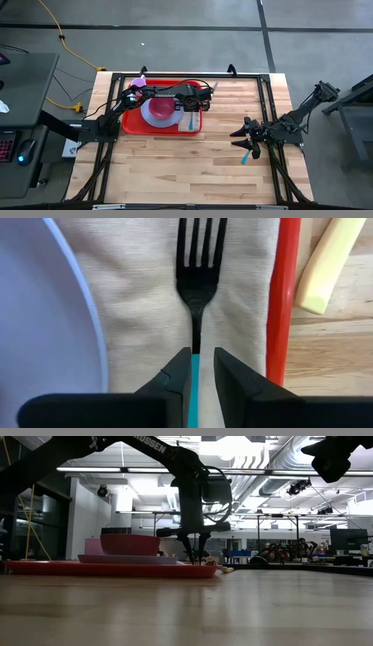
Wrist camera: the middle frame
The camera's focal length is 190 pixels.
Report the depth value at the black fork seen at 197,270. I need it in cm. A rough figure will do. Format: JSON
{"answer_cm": 11}
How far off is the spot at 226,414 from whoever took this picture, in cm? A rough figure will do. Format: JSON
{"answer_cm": 8}
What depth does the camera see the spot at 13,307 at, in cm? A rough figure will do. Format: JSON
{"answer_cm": 10}
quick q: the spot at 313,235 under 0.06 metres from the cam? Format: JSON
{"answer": false}
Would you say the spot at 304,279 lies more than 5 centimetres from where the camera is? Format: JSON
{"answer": true}
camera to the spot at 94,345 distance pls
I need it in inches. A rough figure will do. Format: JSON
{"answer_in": 4}
